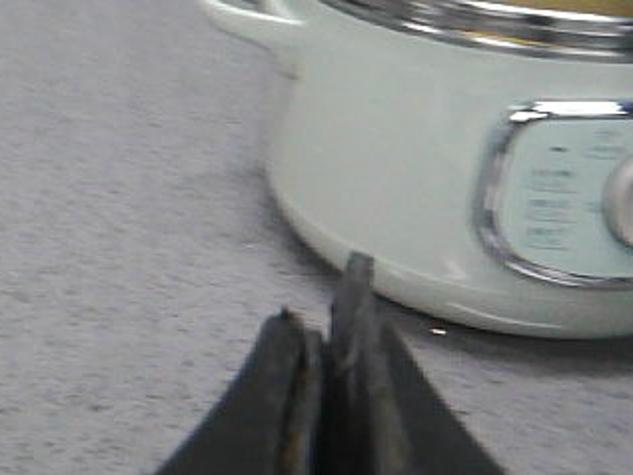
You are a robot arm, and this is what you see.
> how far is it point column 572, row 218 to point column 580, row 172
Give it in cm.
Roughly 1.7 cm
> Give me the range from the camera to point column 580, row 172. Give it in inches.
Roughly 13.5 in
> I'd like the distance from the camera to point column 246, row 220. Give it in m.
Roughly 0.489 m
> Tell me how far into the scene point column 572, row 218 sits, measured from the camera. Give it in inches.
Roughly 13.7 in
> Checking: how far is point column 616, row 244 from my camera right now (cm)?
Roughly 35.2 cm
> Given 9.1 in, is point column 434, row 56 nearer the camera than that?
No
